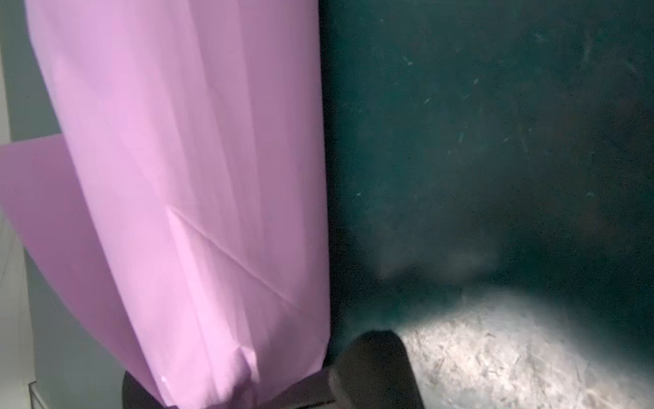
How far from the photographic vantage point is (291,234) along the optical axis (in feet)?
0.44

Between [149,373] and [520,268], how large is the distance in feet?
0.48

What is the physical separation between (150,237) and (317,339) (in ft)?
0.24

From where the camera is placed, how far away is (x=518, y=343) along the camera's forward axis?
110 millimetres

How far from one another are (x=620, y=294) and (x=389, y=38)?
0.370 ft

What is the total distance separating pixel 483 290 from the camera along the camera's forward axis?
0.12 meters

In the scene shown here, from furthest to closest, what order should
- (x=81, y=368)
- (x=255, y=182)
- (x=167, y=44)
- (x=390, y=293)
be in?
(x=81, y=368), (x=390, y=293), (x=255, y=182), (x=167, y=44)

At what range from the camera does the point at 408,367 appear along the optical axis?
83 mm

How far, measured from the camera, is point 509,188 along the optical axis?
0.10m

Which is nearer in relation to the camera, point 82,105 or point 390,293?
point 82,105

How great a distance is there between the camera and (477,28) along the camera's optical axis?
0.11 m

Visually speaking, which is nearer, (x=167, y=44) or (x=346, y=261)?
(x=167, y=44)

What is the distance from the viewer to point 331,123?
6.12 inches

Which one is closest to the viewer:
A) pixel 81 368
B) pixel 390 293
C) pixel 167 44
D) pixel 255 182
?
pixel 167 44

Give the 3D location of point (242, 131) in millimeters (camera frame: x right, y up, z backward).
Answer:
(-26, 22, -117)

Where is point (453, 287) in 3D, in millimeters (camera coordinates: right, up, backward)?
(48, -29, -124)

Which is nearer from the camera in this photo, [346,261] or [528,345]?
[528,345]

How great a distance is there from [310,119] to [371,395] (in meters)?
0.10

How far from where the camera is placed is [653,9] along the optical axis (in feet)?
0.24

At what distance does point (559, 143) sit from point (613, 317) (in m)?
0.05

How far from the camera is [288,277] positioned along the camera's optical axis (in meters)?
0.14

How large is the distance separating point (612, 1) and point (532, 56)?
23 millimetres

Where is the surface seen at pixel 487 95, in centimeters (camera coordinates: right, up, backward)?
(5.4, 3.4, -10.7)
